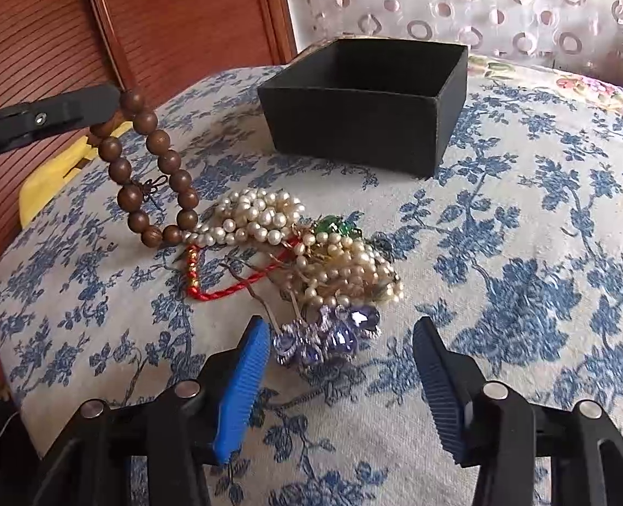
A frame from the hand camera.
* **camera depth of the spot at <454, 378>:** 3.1 inches
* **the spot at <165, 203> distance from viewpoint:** 9.7 inches
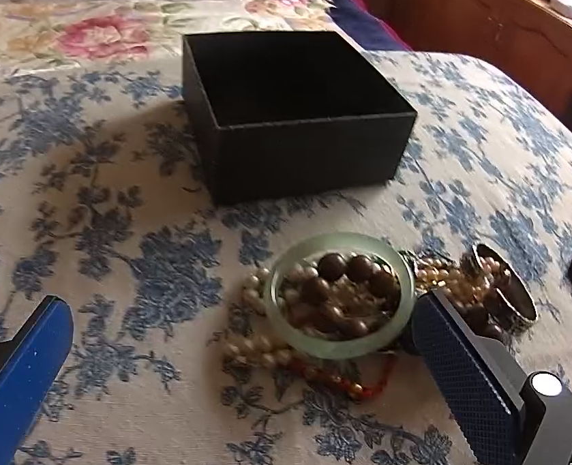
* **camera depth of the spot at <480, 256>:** 9.1 inches
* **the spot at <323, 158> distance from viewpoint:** 9.6 inches
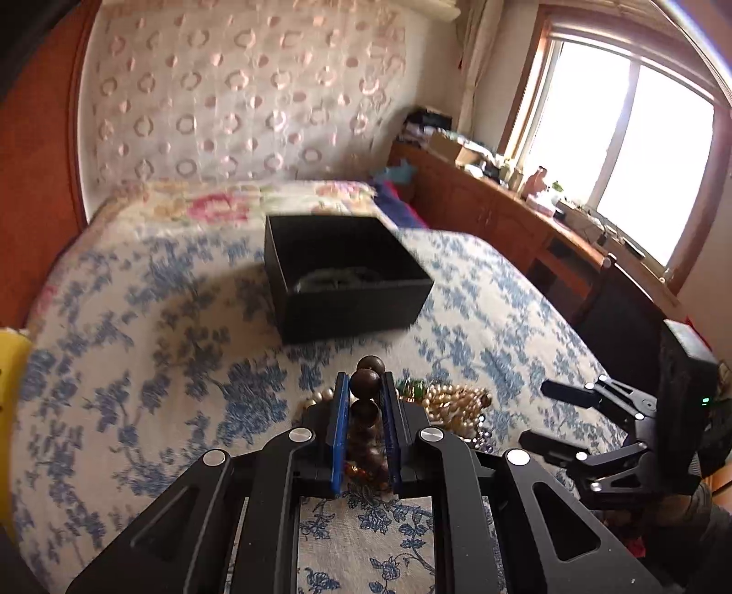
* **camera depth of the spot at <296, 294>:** 7.4 inches
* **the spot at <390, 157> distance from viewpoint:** 81.8 inches
